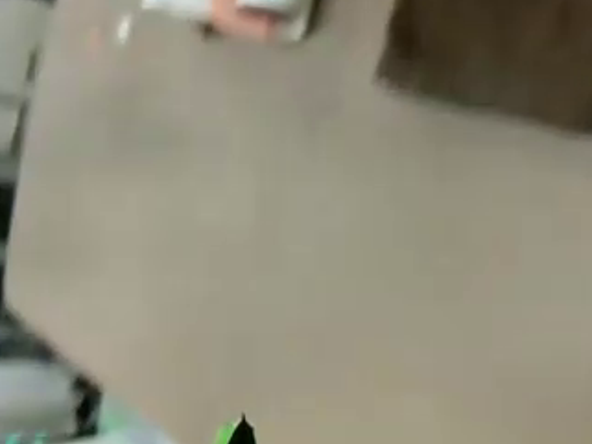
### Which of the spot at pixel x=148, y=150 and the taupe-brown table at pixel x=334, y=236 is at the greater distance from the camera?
The spot at pixel x=148, y=150.

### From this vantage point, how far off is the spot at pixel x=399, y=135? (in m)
0.405 m.

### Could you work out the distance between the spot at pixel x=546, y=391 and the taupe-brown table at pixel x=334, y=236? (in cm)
17.0 cm.

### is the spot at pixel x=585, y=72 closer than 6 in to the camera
No.

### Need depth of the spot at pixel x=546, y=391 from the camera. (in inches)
12.7 in.

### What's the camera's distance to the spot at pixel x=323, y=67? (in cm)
45.6 cm.

